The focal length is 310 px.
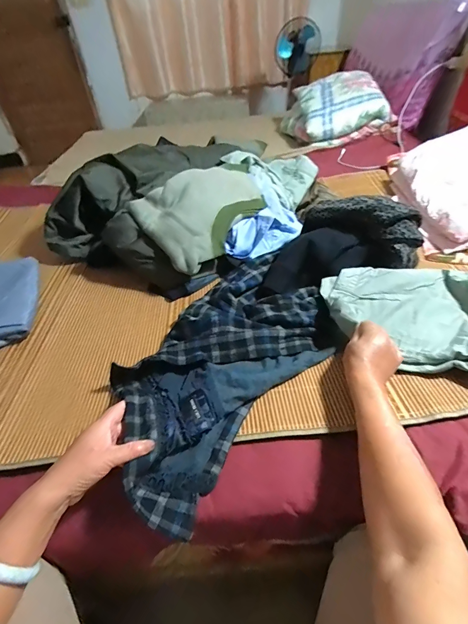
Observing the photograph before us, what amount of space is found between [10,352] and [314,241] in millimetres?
668

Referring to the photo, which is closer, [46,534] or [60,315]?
[46,534]

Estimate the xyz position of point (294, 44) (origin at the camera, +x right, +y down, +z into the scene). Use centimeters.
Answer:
(32.9, -146.3, 171.4)

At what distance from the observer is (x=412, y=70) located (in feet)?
4.418

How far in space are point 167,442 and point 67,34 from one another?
2.748 metres

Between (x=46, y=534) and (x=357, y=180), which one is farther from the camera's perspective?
(x=357, y=180)

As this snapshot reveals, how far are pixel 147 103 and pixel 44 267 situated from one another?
6.783ft

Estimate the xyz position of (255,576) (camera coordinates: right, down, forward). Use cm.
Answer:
(4.4, 54.1, 64.0)

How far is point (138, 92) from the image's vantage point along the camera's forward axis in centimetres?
228.8

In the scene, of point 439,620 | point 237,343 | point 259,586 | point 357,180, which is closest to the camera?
point 439,620

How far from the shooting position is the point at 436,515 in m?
0.292

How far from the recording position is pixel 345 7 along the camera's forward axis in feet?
6.733

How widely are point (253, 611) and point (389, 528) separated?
1.616 feet

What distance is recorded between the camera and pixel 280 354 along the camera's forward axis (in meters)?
0.574

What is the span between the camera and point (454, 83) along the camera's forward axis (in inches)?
48.47

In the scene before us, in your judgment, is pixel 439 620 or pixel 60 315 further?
pixel 60 315

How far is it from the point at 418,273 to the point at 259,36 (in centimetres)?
237.3

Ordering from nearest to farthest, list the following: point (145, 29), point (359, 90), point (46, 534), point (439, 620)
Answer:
point (439, 620) → point (46, 534) → point (359, 90) → point (145, 29)

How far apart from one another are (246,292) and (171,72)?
2314 millimetres

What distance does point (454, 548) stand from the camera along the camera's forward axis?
0.271m

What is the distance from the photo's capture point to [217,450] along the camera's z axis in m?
0.458

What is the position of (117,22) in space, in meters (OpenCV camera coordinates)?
(-0.749, -1.861, 2.015)

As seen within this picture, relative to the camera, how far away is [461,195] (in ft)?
2.701
